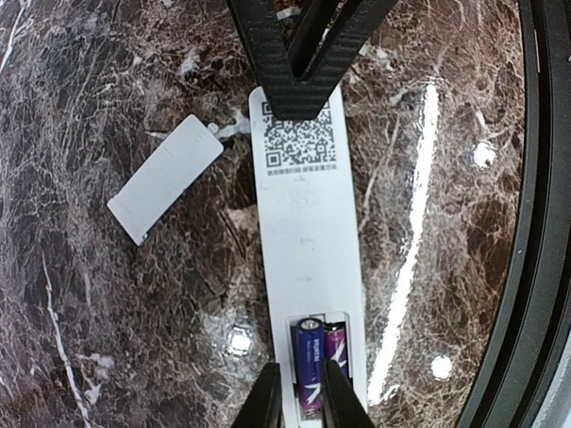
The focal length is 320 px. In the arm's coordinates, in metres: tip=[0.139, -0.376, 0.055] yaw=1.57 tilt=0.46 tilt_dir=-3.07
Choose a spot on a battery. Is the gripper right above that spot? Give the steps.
Battery: at (309, 328)
Going straight down, the gripper lands at: (303, 353)
Gap right in the picture ≈ 0.002 m
Gap up in the picture ≈ 0.010 m
Picture right, in the arm's axes = (cos(yaw), sin(yaw)) = (cos(1.57), sin(1.57)) = (0.001, 1.000)
Picture up, in the arm's axes = (-sin(yaw), cos(yaw)) = (-1.000, 0.001)
Move = gap right × picture right + gap up × picture up = 0.002 × (0.001, 1.000) + 0.010 × (-1.000, 0.001) = (-0.010, 0.002) m
Target = tip + move = (0.139, -0.376) + (-0.010, 0.002) = (0.129, -0.374) m
Length of the move = √((-0.010)² + 0.002²) = 0.010 m
Lined up (within 0.02 m)? 0.010 < 0.02, so yes
